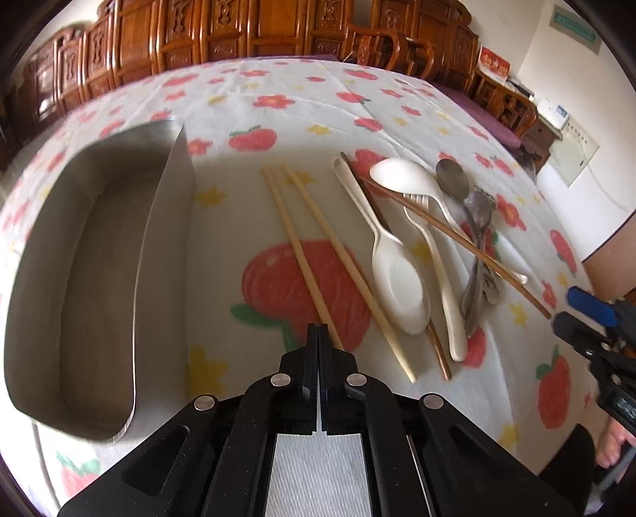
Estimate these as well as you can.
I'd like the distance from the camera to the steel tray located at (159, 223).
The steel tray located at (159, 223) sits about 9.8cm away.

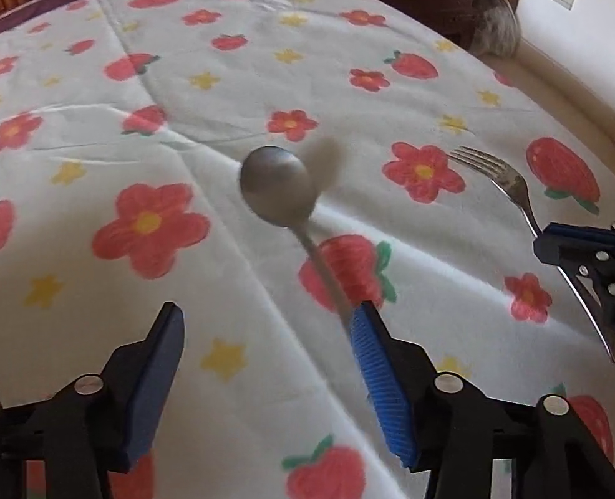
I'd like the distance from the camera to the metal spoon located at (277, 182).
The metal spoon located at (277, 182) sits about 21.7cm away.

